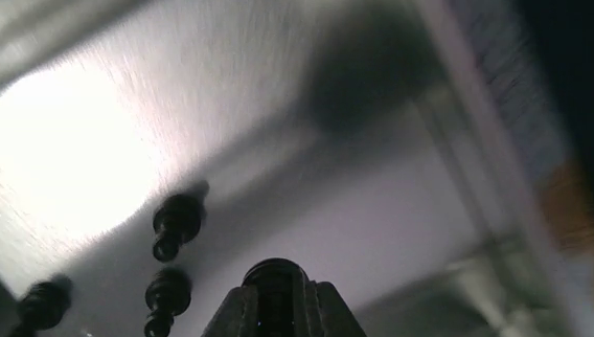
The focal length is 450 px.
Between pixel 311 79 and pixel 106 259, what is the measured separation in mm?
95

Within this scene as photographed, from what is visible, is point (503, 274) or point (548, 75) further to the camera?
point (503, 274)

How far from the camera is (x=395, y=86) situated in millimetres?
144

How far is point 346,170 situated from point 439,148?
0.104 ft

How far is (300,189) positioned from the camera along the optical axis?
153mm

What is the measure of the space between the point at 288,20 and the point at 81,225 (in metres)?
0.10

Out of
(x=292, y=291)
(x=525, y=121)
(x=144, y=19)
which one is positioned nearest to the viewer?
(x=292, y=291)

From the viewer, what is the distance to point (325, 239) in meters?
0.16

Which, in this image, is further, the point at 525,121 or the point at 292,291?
the point at 525,121

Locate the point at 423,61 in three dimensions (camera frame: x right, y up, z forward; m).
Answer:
(0.040, 0.034, 0.144)

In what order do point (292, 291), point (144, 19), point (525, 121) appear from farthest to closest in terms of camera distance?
1. point (525, 121)
2. point (144, 19)
3. point (292, 291)

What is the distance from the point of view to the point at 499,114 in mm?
153

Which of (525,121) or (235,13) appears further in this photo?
(525,121)

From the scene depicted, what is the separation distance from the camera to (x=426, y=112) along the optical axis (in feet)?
0.49

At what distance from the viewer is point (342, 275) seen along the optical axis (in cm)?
16.5

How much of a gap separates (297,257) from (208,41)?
80 millimetres

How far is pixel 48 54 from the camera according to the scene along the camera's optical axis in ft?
0.44

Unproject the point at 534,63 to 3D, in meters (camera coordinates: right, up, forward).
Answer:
(0.077, 0.034, 0.148)

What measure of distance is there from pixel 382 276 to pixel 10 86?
0.461 feet

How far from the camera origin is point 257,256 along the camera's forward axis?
0.16m

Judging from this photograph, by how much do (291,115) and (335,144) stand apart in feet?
0.06

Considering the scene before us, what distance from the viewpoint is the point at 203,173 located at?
0.490 ft

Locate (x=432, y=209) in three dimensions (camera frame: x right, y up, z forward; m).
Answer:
(0.047, -0.014, 0.159)
